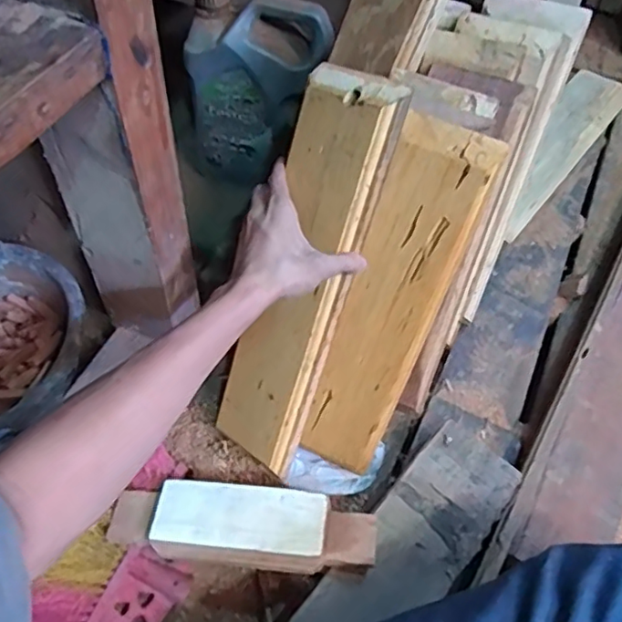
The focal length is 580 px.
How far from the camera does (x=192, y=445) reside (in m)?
0.670

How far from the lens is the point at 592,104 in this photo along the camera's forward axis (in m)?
1.039

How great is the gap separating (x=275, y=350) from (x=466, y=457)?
0.776ft

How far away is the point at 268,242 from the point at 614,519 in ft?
1.520

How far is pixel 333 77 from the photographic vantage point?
1.749 ft

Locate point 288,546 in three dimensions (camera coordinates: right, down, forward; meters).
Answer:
(-0.021, 0.224, 0.552)

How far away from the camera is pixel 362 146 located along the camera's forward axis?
514 mm

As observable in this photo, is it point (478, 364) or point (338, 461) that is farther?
point (478, 364)

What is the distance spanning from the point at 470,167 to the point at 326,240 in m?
0.142

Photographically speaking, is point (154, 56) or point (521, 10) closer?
point (154, 56)

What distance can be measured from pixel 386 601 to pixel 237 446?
0.763 feet

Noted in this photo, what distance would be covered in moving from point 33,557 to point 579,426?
575mm

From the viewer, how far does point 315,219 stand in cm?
55.0

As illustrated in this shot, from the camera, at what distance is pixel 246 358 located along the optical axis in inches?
24.55

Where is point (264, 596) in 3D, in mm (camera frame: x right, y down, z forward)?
(-48, 293, 599)

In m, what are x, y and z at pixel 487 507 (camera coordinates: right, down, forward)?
(0.182, 0.202, 0.599)

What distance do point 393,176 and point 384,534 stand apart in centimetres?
34.9

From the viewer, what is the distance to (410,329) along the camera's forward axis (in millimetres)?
574

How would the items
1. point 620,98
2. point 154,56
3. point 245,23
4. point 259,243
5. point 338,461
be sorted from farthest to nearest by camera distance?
point 620,98
point 245,23
point 338,461
point 259,243
point 154,56

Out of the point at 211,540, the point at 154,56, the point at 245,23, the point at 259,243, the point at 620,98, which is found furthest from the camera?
the point at 620,98

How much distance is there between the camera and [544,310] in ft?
2.694

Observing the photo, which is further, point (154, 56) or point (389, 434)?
point (389, 434)

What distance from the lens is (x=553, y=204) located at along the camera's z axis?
0.937 m
